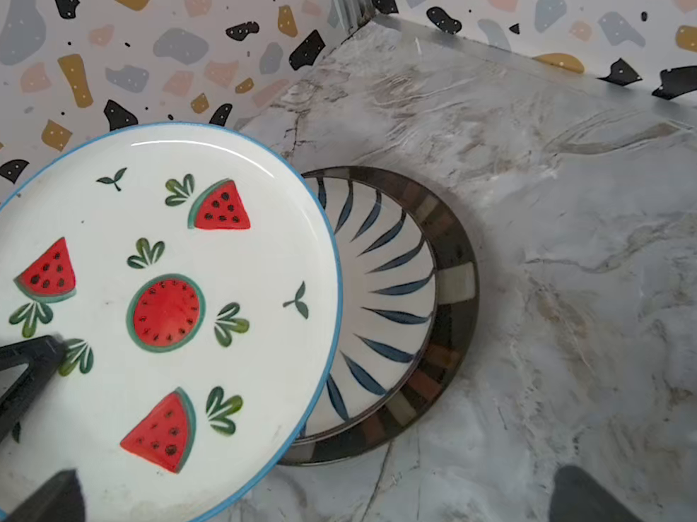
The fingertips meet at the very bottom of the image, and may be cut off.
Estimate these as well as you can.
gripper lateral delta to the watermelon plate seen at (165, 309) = Left by 8.4 cm.
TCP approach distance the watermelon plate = 14.5 cm.
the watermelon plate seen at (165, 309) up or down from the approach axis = Down.
